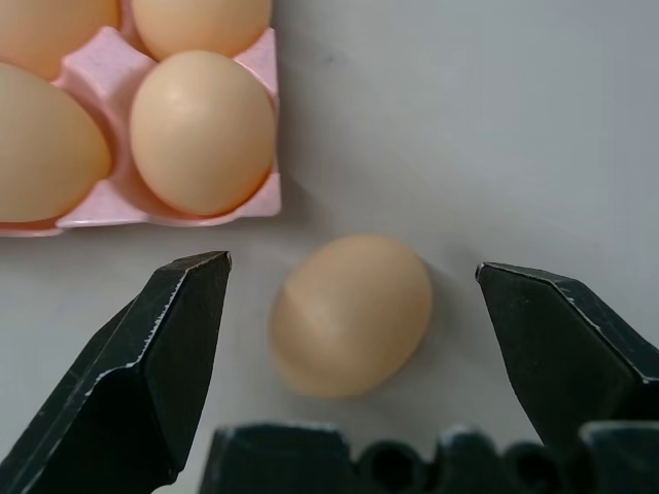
Need depth of the egg seen at (x=352, y=314) from the camera. Answer in cm. Digits only.

9.6

Does the camera see the point at (x=173, y=71) from a shorter distance than the point at (x=349, y=34)? Answer yes or no.

Yes

Camera distance of the point at (x=232, y=186), in cm? Digits only.

11.4

Looking at this photo, is the point at (x=119, y=128) or the point at (x=169, y=266) farther from where the picture was taken?

point at (x=119, y=128)

Quick one: depth of the point at (x=130, y=90), in cm? Digits only.

12.0

Depth of the point at (x=494, y=305) from the viewer, in cm? Digits only.

9.6

